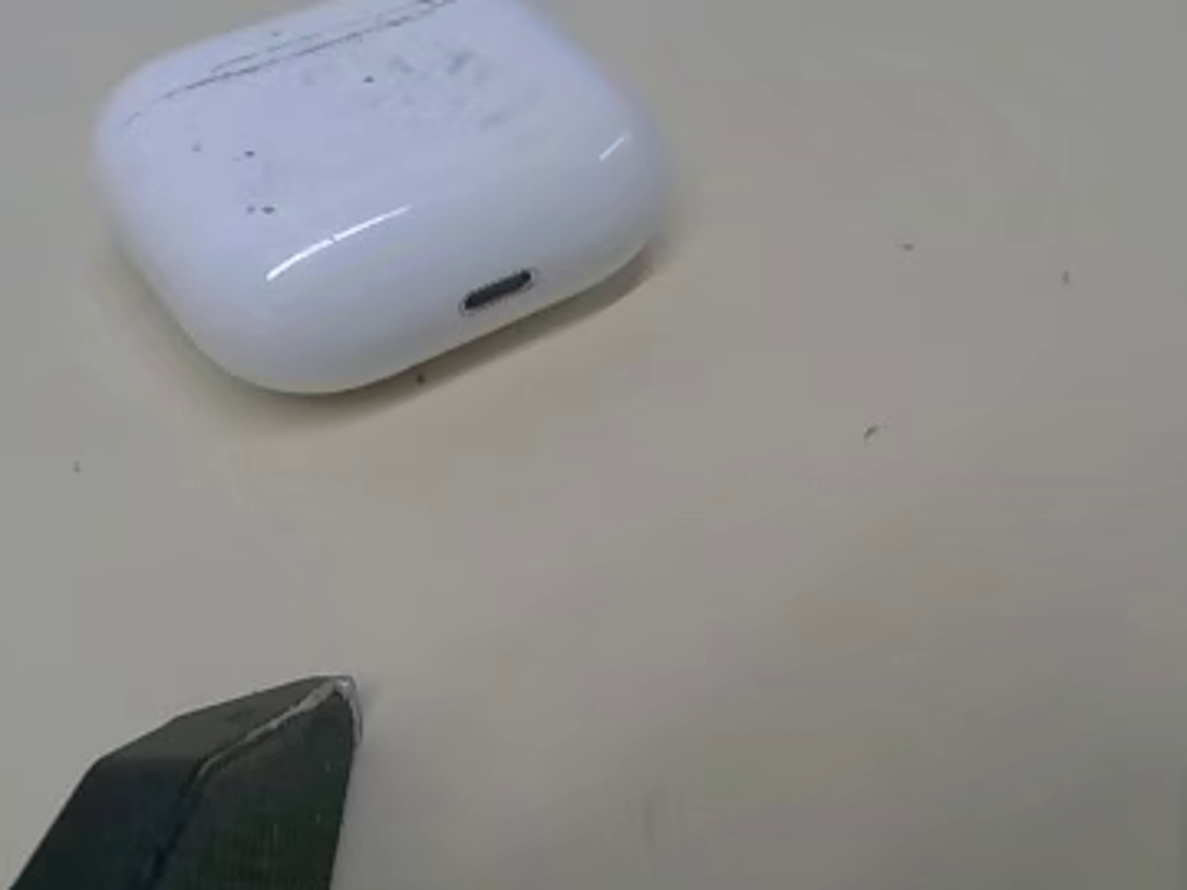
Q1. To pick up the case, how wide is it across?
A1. 50 mm.

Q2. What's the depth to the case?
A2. 118 mm.

